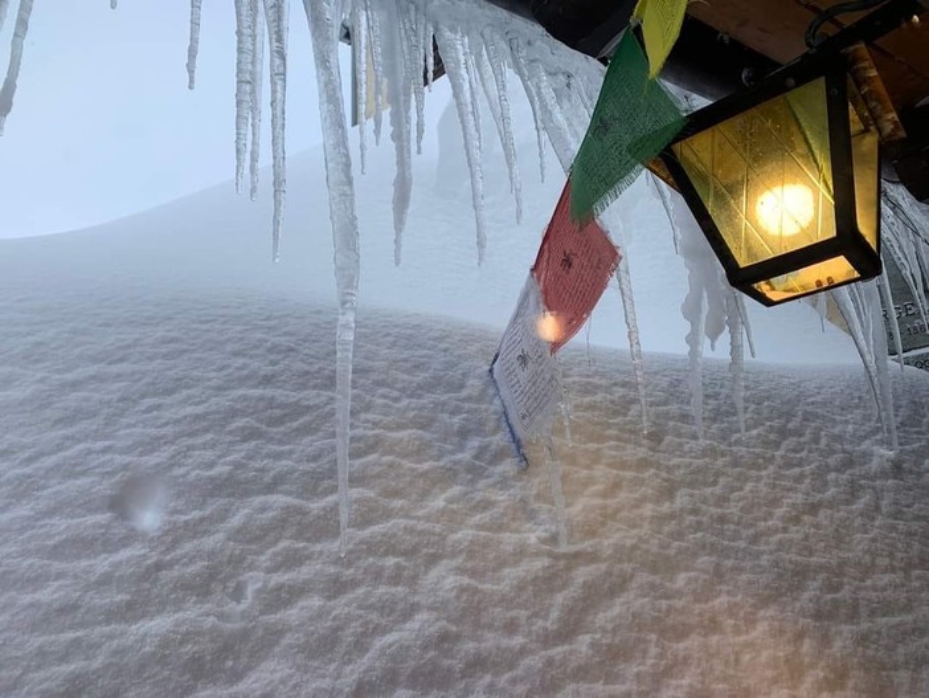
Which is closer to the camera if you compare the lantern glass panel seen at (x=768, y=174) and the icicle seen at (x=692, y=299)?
lantern glass panel

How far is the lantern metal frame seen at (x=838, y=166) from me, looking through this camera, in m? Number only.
0.99

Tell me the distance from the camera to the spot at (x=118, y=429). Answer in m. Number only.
1.76

